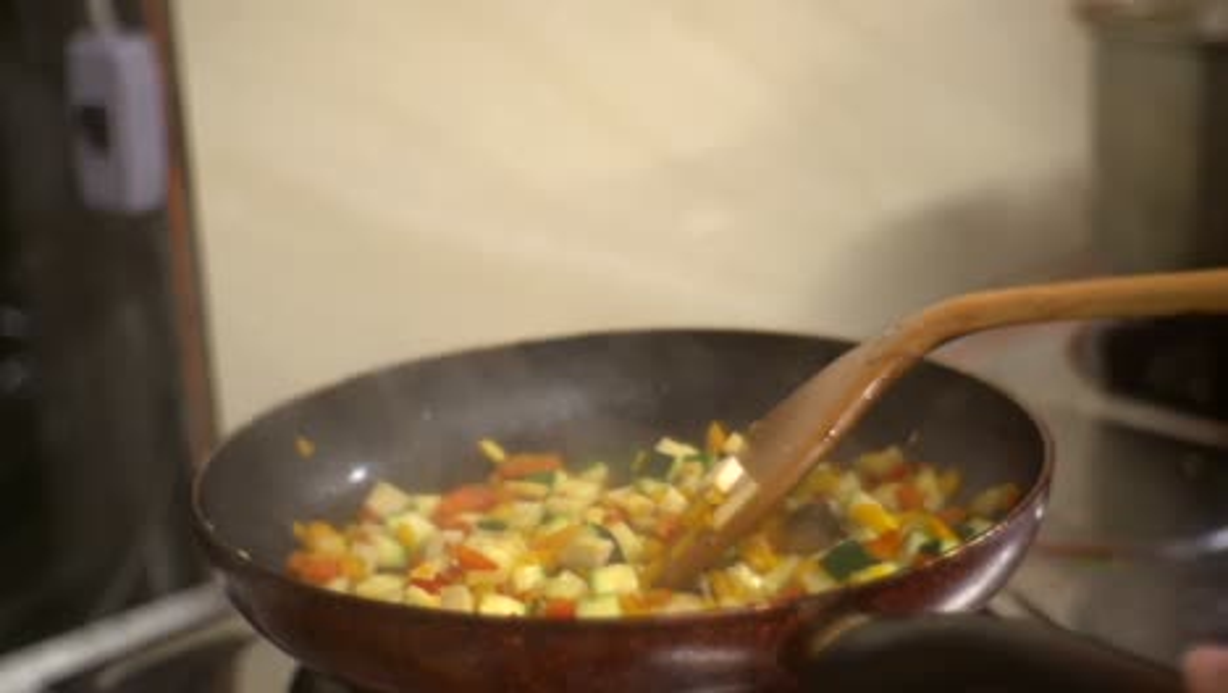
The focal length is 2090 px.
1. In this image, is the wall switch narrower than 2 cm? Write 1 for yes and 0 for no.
0
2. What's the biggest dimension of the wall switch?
approx. 7.8 cm
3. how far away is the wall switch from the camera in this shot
approx. 88.8 cm
